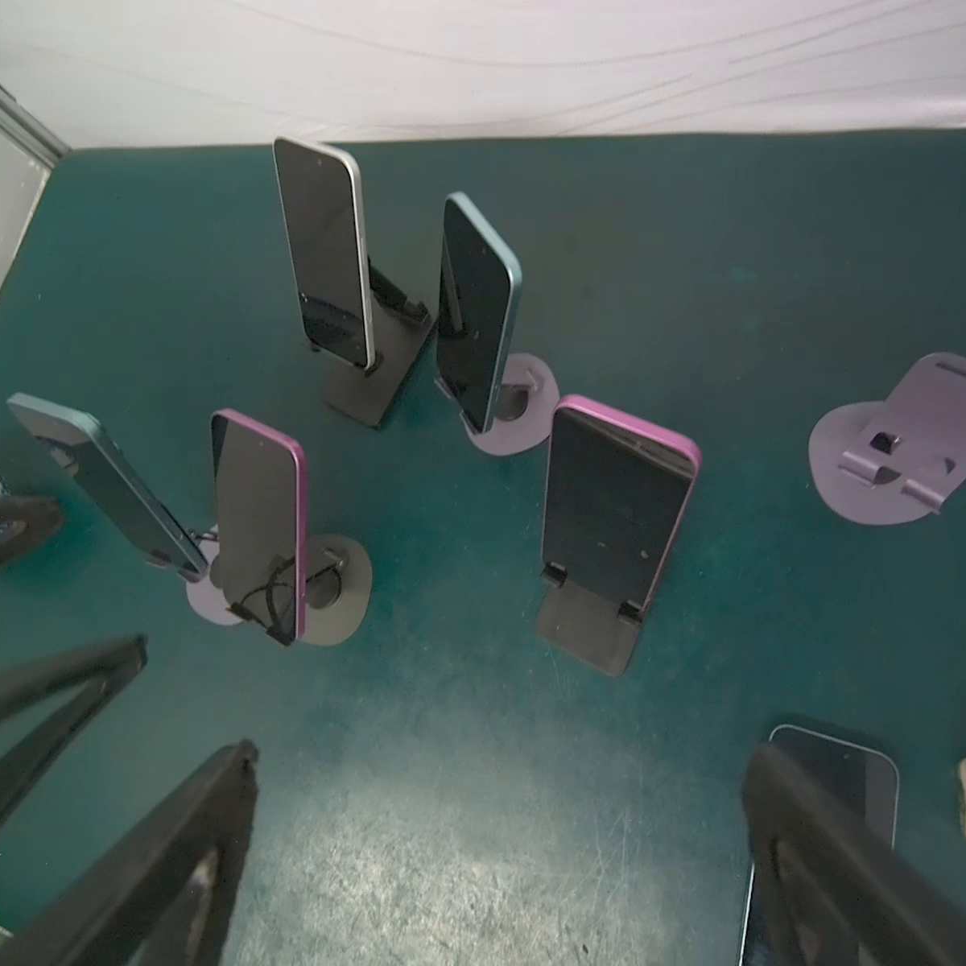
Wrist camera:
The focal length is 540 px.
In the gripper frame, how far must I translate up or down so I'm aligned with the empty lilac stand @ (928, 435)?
down by 3.7 cm
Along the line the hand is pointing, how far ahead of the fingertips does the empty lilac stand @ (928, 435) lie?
21.8 cm
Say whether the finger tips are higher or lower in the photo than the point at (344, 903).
higher
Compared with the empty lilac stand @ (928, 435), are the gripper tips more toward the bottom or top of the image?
bottom
